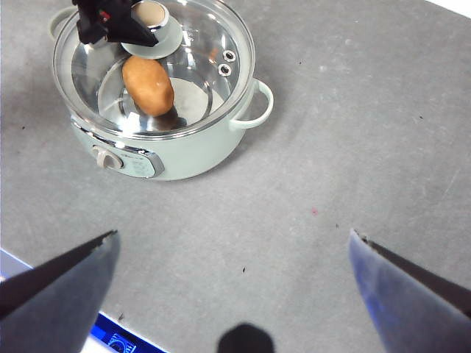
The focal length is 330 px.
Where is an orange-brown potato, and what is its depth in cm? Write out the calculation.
Position in the image: (147, 84)
Opposite edges: (129, 94), (167, 75)
Size in the image = √((167 − 129)² + (94 − 75)²) = 42 px
Physical size ≈ 5.5 cm
Distance = focal length × physical size ÷ size in the image = 330 × 5.5 ÷ 42 = 43.2 cm
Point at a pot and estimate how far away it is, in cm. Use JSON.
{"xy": [191, 151], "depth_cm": 40.2}
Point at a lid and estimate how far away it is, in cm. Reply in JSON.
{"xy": [213, 37], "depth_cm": 45.0}
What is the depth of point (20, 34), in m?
0.57
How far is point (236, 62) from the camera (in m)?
0.42
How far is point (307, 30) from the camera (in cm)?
62.5
